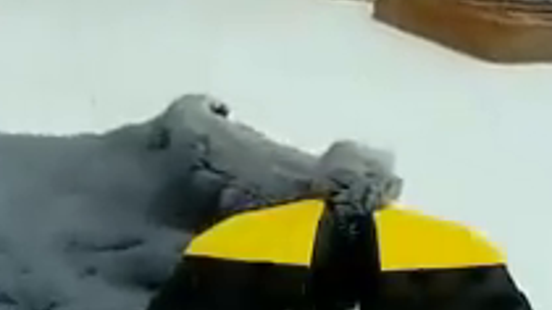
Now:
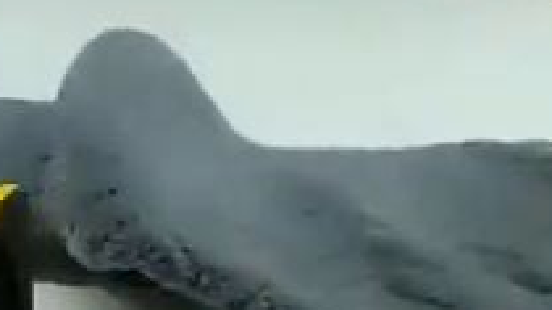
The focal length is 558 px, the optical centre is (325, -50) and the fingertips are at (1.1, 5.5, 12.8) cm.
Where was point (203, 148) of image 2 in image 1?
out of view
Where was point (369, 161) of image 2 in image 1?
[1, 141]
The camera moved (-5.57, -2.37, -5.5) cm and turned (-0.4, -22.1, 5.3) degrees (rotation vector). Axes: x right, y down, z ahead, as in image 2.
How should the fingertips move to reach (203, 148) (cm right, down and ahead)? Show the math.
Same point in image 1: out of view, so can't triangulate
Depth by eye ≈ 24.4 cm
Right of the camera ≈ -5.7 cm
Down from the camera ≈ 9.2 cm
Offset = (right, down, depth) - fingertips = (-5.7, 9.2, 24.4) - (1.1, 5.5, 12.8) = (-6.8, 3.7, 11.6) cm
Between the fingers? no
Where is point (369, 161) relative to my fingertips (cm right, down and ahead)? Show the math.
Same point in image 1: (1, 141)
Lens distortion: too large to triangulate
Depth by eye ≈ 29.1 cm
Right of the camera ≈ 2.4 cm
Down from the camera ≈ 11.6 cm
Offset = (right, down, depth) - fingertips = (2.4, 11.6, 29.1) - (1.1, 5.5, 12.8) = (1.3, 6.1, 16.3) cm
Between the fingers? no
